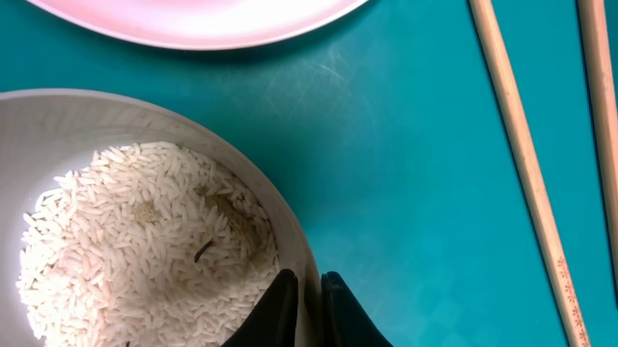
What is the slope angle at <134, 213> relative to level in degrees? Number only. 2
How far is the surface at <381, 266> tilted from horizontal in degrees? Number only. 0
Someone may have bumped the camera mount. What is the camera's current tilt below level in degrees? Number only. 81
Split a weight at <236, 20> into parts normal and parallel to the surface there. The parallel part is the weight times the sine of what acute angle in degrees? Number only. 25
